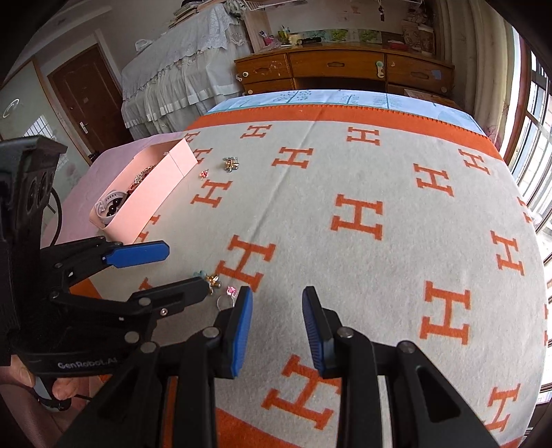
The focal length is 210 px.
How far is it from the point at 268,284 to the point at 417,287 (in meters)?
0.116

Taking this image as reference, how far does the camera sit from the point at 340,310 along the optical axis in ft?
0.449

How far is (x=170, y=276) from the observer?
18.9 centimetres

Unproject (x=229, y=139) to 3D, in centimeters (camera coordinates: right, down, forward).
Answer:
(-8.0, -16.7, 32.6)

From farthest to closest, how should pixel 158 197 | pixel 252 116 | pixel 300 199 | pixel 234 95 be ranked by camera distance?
pixel 234 95 > pixel 252 116 > pixel 158 197 > pixel 300 199

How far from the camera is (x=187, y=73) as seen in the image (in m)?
0.974

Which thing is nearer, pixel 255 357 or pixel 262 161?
pixel 255 357

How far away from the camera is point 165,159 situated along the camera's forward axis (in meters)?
0.252

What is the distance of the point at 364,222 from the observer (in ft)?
0.567

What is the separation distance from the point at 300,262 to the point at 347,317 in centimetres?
5.7

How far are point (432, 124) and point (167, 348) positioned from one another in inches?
16.63

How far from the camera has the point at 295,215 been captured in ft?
0.640

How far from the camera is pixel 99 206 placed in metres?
0.250

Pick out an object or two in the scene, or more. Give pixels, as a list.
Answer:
- flower [211,277]

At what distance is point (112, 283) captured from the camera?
20.5 cm

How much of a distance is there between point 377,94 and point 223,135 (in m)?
0.344

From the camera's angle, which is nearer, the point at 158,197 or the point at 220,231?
the point at 220,231

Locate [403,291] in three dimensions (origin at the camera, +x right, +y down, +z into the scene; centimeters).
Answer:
(9.3, 4.0, 13.1)
